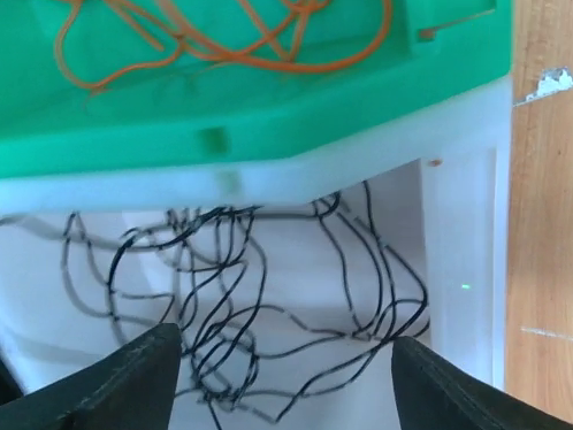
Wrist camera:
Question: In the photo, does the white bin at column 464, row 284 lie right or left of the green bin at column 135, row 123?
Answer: right

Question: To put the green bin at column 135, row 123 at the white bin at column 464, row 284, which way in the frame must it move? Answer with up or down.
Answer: down

